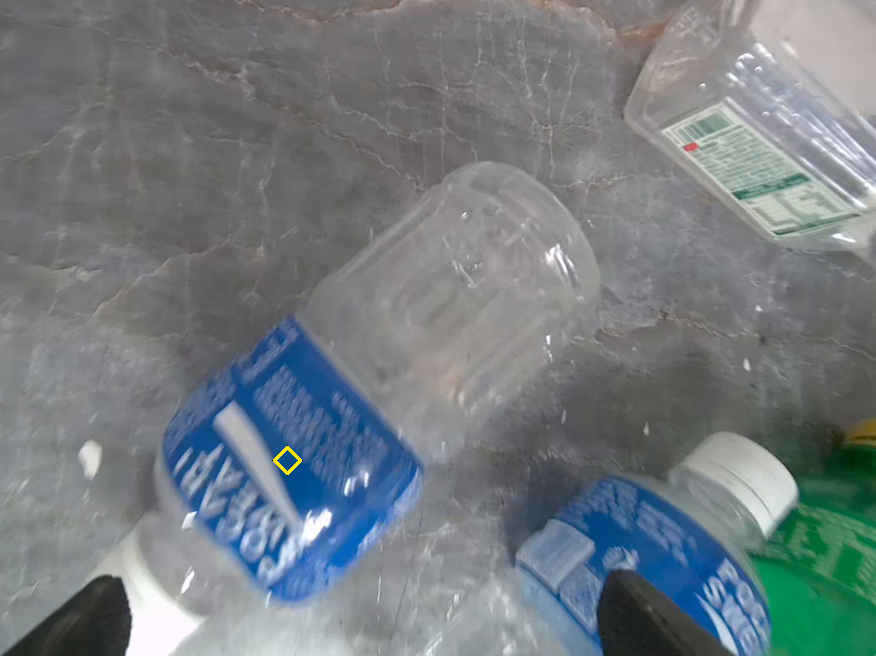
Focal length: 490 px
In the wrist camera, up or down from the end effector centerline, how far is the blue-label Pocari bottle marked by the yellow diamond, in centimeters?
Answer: Up by 1.0 centimeters
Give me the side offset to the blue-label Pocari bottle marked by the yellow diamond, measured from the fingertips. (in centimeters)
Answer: Left by 1.8 centimeters
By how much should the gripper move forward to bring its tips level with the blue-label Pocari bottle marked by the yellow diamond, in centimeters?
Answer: 2.9 centimeters
